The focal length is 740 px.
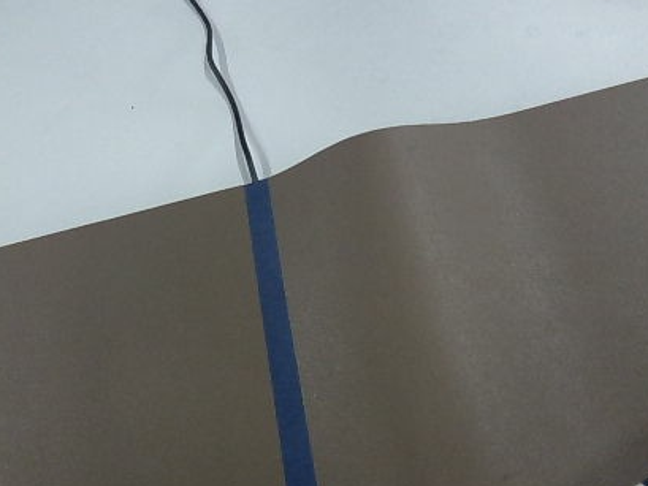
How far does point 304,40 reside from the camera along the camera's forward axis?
48.7 centimetres

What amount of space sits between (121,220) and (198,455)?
0.349 ft

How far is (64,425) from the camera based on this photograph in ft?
0.85

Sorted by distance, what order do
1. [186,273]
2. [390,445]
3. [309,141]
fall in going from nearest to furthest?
[390,445], [186,273], [309,141]

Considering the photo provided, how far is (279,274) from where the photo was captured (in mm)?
272

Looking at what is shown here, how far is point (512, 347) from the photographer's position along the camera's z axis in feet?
0.79

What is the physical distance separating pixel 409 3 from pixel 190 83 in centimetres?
15.2

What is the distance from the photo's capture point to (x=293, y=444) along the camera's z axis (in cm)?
23.8

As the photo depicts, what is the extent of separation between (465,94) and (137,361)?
264 millimetres

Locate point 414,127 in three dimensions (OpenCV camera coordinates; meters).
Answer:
(0.036, -0.046, 0.292)

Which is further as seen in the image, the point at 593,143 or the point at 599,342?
the point at 593,143

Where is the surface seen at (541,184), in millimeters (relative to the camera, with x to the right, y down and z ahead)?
(79, -21, 270)

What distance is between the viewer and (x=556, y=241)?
257 millimetres

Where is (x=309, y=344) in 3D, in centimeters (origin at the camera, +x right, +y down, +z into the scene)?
(-0.5, 3.5, 25.5)

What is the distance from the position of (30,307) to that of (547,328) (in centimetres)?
19.3

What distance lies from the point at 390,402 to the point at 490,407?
0.104ft

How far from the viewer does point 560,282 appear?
249mm

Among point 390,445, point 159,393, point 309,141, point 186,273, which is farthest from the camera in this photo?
point 309,141

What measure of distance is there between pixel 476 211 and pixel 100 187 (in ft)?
0.88

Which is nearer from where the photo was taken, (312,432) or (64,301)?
(312,432)

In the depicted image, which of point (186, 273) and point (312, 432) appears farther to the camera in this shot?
point (186, 273)

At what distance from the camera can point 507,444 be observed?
8.88 inches

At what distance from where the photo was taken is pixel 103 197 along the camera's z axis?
45.1 cm
